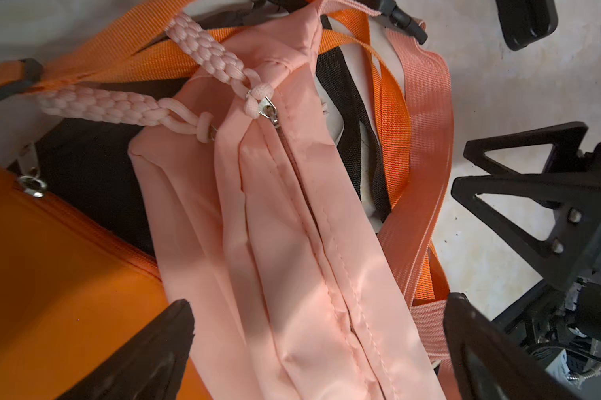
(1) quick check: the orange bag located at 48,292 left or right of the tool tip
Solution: left
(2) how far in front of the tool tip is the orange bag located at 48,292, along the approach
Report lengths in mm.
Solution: 24
